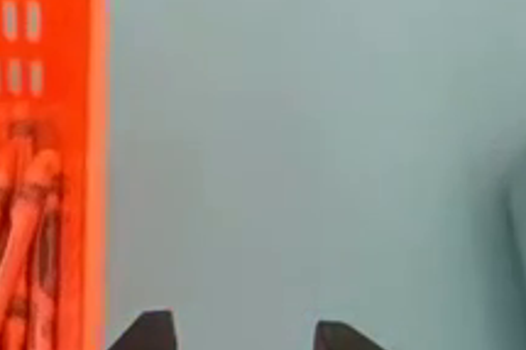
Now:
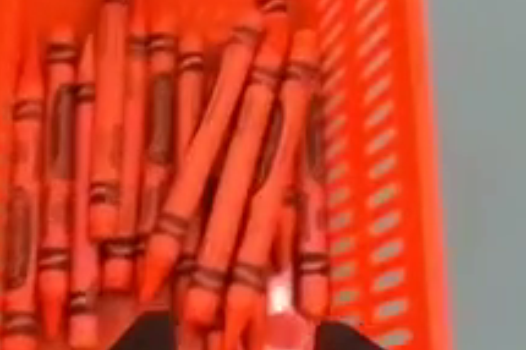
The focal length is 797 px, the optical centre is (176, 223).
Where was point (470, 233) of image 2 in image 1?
[203, 339]
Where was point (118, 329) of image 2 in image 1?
out of view
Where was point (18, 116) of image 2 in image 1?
out of view
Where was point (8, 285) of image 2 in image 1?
out of view
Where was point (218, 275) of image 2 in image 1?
out of view
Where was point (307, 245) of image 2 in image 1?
out of view
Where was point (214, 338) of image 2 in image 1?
out of view
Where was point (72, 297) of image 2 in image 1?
out of view
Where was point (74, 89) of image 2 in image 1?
out of view
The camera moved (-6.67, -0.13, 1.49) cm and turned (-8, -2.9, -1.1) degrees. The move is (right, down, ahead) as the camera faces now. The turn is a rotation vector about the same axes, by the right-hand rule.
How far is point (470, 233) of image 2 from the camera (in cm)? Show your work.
Same point in image 1: (203, 339)
Lens distortion: small
Corrected for the turn = (203, 339) rotated by (8, 2.9, 1.1) degrees = (242, 228)
Parallax in x = 242 − 470 = -228 px
Pixels from centre = 242 − 176 = 66 px
Depth = (focal length × move right − pixels from centre × move ahead) ÷ parallax = (797 × (-6.67) − 66 × 1.49) ÷ (-228) = (-5315.99 − 98.34) ÷ (-228) = -5414.33 ÷ (-228) = 23.7 cm
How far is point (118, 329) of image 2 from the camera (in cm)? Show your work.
Same point in image 1: out of view, so can't triangulate
Depth by eye ≈ 21.8 cm
